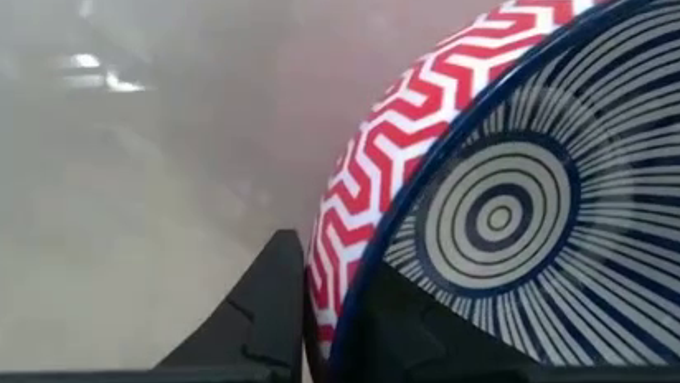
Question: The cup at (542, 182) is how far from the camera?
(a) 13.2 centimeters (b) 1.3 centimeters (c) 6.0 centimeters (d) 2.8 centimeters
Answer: (a) 13.2 centimeters

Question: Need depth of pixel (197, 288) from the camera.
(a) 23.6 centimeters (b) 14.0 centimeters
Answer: (b) 14.0 centimeters

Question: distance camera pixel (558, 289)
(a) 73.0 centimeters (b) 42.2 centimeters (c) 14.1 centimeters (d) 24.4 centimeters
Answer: (c) 14.1 centimeters

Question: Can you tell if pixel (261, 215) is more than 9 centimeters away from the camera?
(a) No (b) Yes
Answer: (b) Yes

